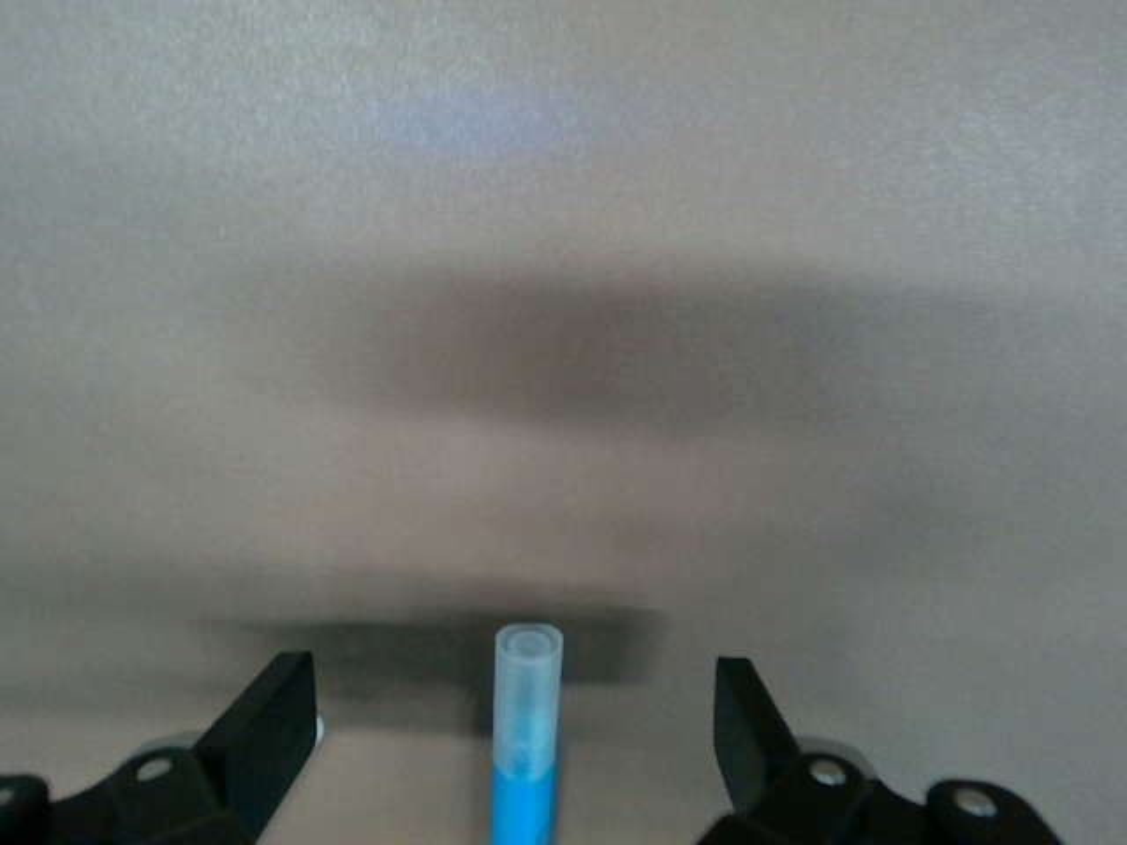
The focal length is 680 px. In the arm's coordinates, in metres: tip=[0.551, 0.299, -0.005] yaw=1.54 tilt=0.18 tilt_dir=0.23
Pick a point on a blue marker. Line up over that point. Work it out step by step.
Blue marker: at (530, 650)
Going straight down, the gripper lands at: (522, 673)
Error right in the image ~ 0.002 m
Error up in the image ~ 0.010 m
Image right, in the arm's axes = (cos(yaw), sin(yaw)) = (cos(1.54), sin(1.54)) = (0.031, 1.000)
Image up, in the arm's axes = (-sin(yaw), cos(yaw)) = (-1.000, 0.031)
Move = error right * image right + error up * image up = 0.002 * (0.031, 1.000) + 0.010 * (-1.000, 0.031) = (-0.010, 0.002) m
New position = tip + move = (0.551, 0.299) + (-0.010, 0.002) = (0.541, 0.301) m
Length of the move = sqrt((-0.010)**2 + 0.002**2) = 0.010 m
Lined up before moving (within 0.02 m)? 0.010 < 0.02, so yes
